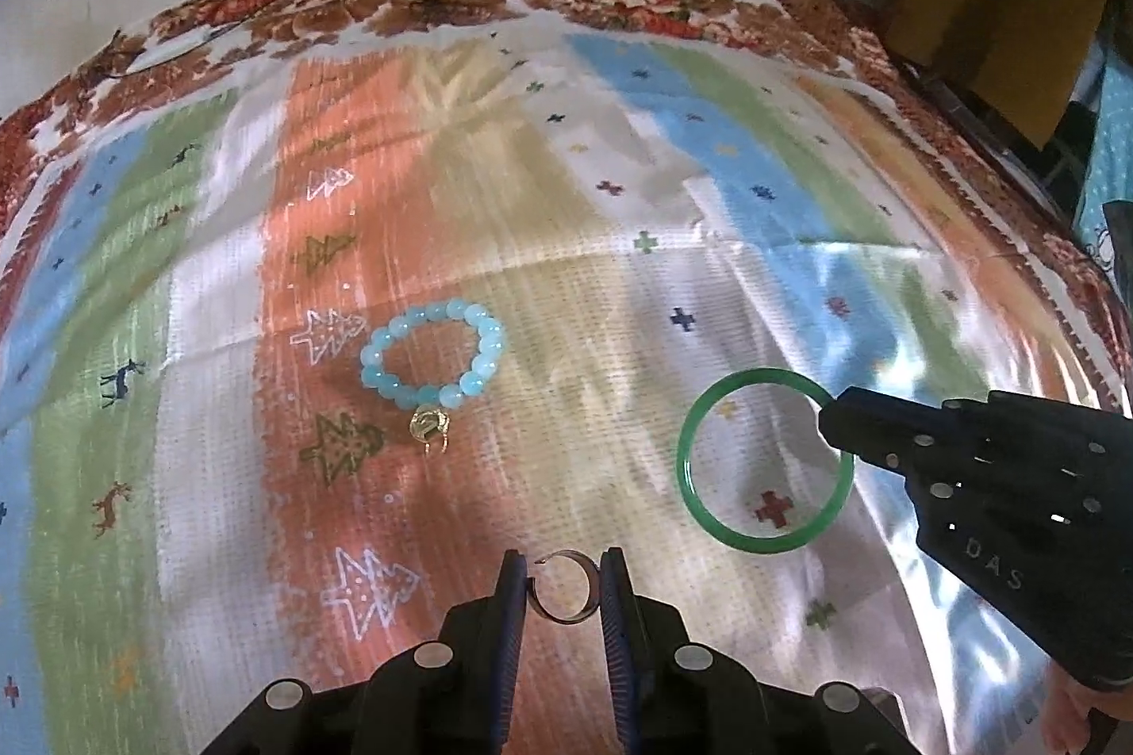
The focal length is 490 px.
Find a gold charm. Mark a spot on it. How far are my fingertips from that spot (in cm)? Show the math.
Where the fingertips would meet: at (560, 575), depth: about 13.1 cm
Gold charm: at (427, 423), depth: about 22.1 cm
Ahead = object depth - fingertip depth = 22.1 - 13.1 = 9.0 cm
Right of the fingertips: about -6.2 cm
Down from the fingertips: about -4.6 cm
Straight-line distance = sqrt(ahead^2 + right^2 + down^2) = sqrt(9.0^2 + (-6.2)^2 + (-4.6)^2) = 11.9 cm
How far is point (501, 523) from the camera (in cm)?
20.7
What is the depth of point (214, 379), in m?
0.213
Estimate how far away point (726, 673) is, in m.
0.070
